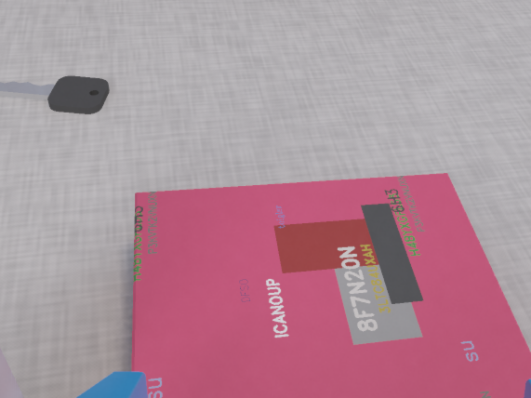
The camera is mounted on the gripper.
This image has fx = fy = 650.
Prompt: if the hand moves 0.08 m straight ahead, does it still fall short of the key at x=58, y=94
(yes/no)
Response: yes

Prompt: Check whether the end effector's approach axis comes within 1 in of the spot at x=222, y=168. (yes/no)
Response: no

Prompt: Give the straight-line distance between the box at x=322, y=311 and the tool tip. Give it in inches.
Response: About 1.8 in from the box at x=322, y=311.

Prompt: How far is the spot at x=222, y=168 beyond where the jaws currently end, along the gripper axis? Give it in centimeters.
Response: Roughly 14.2 cm.

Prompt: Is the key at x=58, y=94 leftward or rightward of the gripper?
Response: Left for the key at x=58, y=94.

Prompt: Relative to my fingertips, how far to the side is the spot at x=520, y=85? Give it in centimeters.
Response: Roughly 9.2 cm right.

